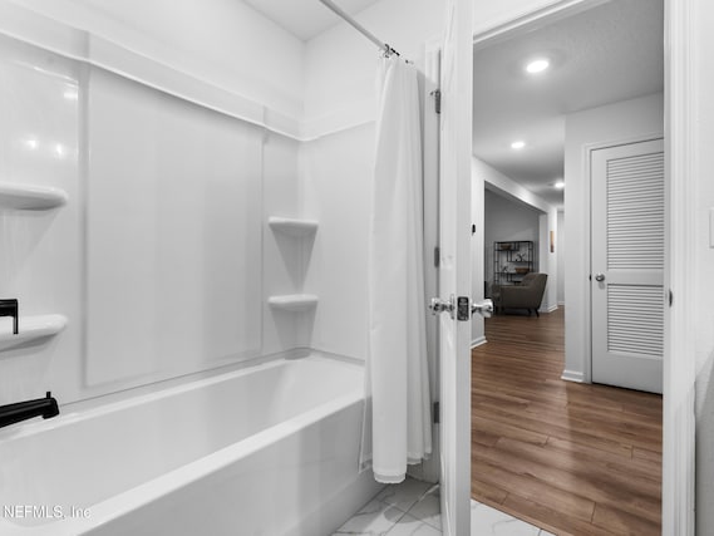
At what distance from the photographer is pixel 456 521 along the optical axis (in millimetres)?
1058

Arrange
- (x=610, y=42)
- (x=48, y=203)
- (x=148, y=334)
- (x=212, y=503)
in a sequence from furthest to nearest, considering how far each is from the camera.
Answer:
1. (x=610, y=42)
2. (x=148, y=334)
3. (x=48, y=203)
4. (x=212, y=503)

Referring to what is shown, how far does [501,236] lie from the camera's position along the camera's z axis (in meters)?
8.94

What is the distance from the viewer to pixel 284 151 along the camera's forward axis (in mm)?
2257

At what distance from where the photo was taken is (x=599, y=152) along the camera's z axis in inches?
128

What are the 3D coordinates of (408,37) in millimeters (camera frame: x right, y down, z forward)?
(274, -1235, 1923)

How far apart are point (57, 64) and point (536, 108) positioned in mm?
3600

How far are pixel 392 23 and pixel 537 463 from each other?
8.29 feet

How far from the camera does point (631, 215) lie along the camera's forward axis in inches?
120

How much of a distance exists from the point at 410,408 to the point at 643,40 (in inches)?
111

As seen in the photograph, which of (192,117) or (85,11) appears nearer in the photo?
(85,11)

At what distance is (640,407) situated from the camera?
269cm

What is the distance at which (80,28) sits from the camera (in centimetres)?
143

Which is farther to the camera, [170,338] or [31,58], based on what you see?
[170,338]

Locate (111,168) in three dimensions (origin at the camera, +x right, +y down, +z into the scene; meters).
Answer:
(-1.04, -0.42, 1.51)

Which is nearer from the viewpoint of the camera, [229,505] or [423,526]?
[229,505]

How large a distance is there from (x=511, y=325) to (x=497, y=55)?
15.3 feet

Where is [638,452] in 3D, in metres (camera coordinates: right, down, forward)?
(1.59, 1.05, 2.04)

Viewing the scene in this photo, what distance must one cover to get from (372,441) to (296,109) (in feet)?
6.60

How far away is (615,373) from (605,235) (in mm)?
1206

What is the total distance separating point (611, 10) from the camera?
2.12 metres

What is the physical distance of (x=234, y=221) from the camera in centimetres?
197

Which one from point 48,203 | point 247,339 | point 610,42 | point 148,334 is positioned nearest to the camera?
point 48,203
